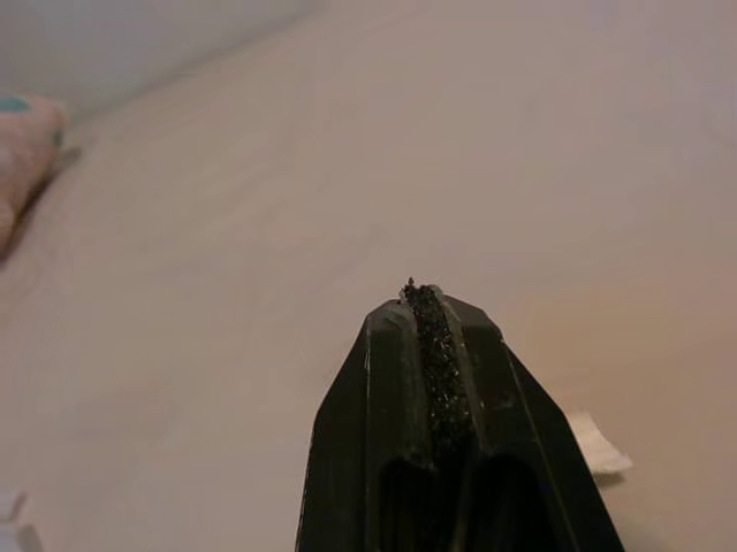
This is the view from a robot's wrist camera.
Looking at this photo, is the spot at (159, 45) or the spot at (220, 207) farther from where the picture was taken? the spot at (159, 45)
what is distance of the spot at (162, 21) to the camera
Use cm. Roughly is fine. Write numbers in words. eighty-six centimetres
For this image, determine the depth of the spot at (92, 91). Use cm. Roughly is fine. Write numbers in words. ninety-five centimetres
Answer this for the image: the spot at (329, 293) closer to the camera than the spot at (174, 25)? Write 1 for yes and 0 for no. 1
